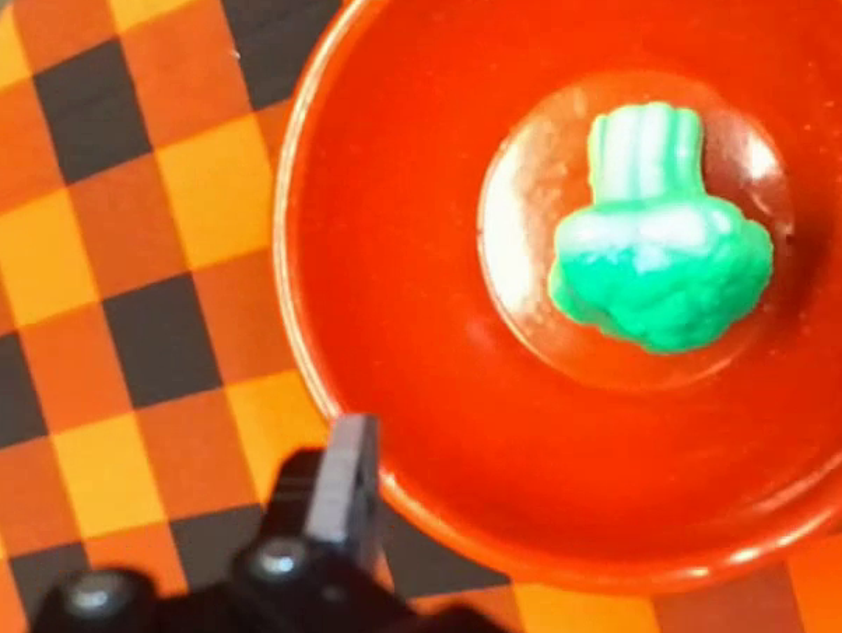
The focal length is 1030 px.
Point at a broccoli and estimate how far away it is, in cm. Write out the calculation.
Location: (658, 238)
Opposite edges: (631, 342), (703, 139)
Span in the image = √((703 - 631)² + (342 - 139)²) = 215 px
Physical span ≈ 5.2 cm
Depth = focal length × physical span / span in the image = 1030 × 5.2 / 215 = 24.9 cm
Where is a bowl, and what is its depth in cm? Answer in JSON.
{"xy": [406, 56], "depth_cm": 25.2}
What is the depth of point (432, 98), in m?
0.26
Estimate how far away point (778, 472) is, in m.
0.25
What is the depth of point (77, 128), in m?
0.35
